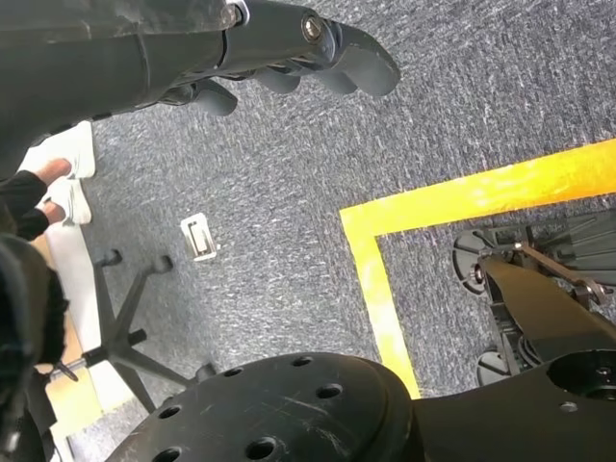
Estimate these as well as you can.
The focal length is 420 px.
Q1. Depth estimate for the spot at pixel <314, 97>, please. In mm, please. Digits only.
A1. 656

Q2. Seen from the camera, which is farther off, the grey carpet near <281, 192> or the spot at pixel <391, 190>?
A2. grey carpet near <281, 192>

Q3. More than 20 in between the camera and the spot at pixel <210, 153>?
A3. yes

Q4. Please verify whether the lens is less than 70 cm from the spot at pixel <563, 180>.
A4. yes

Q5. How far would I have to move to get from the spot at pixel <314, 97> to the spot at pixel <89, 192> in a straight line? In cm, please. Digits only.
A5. 80.3

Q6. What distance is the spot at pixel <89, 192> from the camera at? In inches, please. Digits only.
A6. 45.0

